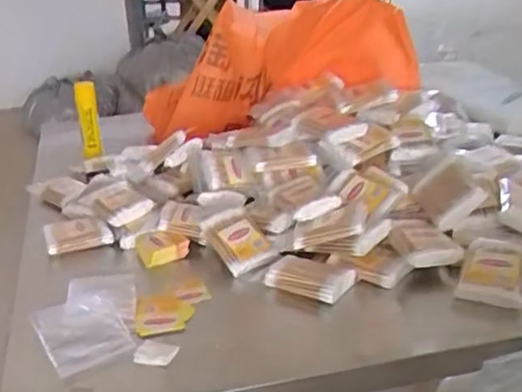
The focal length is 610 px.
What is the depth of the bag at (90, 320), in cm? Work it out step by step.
Endpoints: (31, 320), (133, 320)
True span: about 9.4 cm
Span in the image = 133 - 31 = 102 px
Distance = focal length * true span / span in the image = 610 * 9.4 / 102 = 56.2 cm
